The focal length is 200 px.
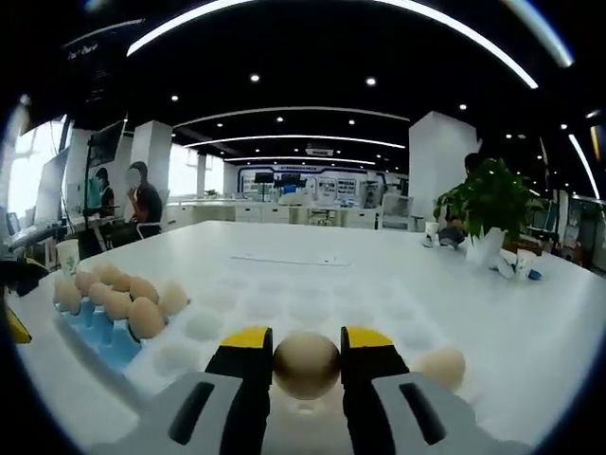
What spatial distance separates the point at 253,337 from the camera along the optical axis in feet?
0.278

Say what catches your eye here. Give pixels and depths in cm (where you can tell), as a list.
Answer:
- blue moulded egg tray (102,337)
- pale tan egg (307,365): 7.9 cm

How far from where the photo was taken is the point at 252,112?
3621 mm

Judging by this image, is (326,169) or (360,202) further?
(326,169)

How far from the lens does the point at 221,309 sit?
201 millimetres

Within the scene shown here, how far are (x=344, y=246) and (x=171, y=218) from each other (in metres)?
3.271

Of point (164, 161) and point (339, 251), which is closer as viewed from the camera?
point (339, 251)

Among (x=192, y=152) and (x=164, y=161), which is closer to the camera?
(x=164, y=161)

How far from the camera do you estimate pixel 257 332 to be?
3.55 inches

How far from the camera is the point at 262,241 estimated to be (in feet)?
2.159

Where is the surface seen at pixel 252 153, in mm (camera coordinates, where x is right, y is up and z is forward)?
(-1648, 2506, 5603)

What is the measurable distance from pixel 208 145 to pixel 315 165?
331.1cm

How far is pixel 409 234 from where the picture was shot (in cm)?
90.2

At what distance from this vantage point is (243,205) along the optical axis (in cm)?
273.3

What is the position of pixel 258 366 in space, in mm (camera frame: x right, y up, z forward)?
(-18, -50, 63)

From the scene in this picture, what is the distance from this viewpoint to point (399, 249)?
0.618 metres

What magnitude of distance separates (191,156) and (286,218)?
4484 millimetres

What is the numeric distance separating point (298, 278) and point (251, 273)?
0.097m
